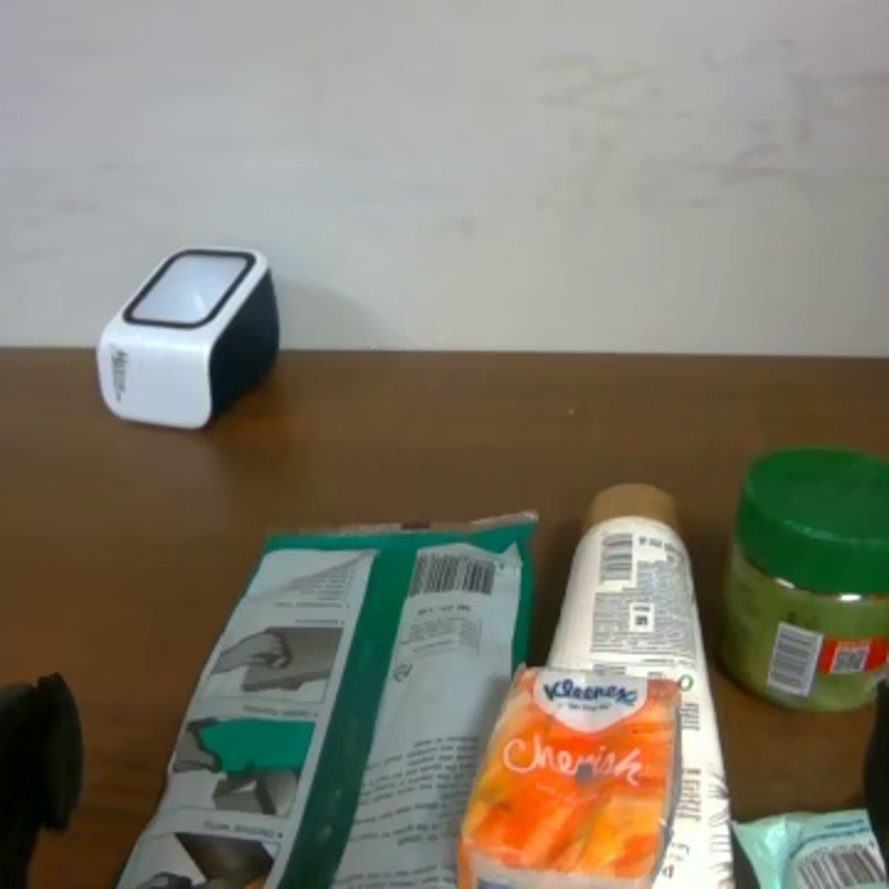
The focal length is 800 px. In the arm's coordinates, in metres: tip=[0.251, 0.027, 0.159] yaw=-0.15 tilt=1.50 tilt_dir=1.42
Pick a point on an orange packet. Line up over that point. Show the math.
Orange packet: at (574, 788)
Spot straight below the gripper: below the image
Gap right in the image ≈ 0.027 m
Gap up in the image ≈ 0.081 m
Image right, in the arm's axes = (cos(yaw), sin(yaw)) = (cos(-0.15), sin(-0.15)) = (0.989, -0.149)
Image up, in the arm's axes = (-sin(yaw), cos(yaw)) = (0.149, 0.989)
Move = gap right * image right + gap up * image up = 0.027 * (0.989, -0.149) + 0.081 * (0.149, 0.989) = (0.039, 0.076) m
Target = tip + move = (0.251, 0.027) + (0.039, 0.076) = (0.290, 0.103) m
Length of the move = sqrt(0.039^2 + 0.076^2) = 0.085 m
Lined up to begin with (within 0.02 m)? 0.085 >= 0.02, so no
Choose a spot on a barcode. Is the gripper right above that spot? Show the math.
Barcode: at (793, 655)
Spot straight below the gripper: below the image
Gap right in the image ≈ 0.118 m
Gap up in the image ≈ 0.154 m
Image right, in the arm's axes = (cos(yaw), sin(yaw)) = (cos(-0.15), sin(-0.15)) = (0.989, -0.149)
Image up, in the arm's axes = (-sin(yaw), cos(yaw)) = (0.149, 0.989)
Move = gap right * image right + gap up * image up = 0.118 * (0.989, -0.149) + 0.154 * (0.149, 0.989) = (0.140, 0.135) m
Target = tip + move = (0.251, 0.027) + (0.140, 0.135) = (0.391, 0.162) m
Length of the move = sqrt(0.140^2 + 0.135^2) = 0.194 m
Lined up (within 0.02 m)? 0.194 >= 0.02, so no
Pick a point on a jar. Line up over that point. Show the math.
Jar: at (833, 546)
Spot straight below the gripper: below the image
Gap right in the image ≈ 0.123 m
Gap up in the image ≈ 0.151 m
Image right, in the arm's axes = (cos(yaw), sin(yaw)) = (cos(-0.15), sin(-0.15)) = (0.989, -0.149)
Image up, in the arm's axes = (-sin(yaw), cos(yaw)) = (0.149, 0.989)
Move = gap right * image right + gap up * image up = 0.123 * (0.989, -0.149) + 0.151 * (0.149, 0.989) = (0.144, 0.131) m
Target = tip + move = (0.251, 0.027) + (0.144, 0.131) = (0.395, 0.158) m
Length of the move = sqrt(0.144^2 + 0.131^2) = 0.195 m
Lined up to begin with (within 0.02 m)? 0.195 >= 0.02, so no
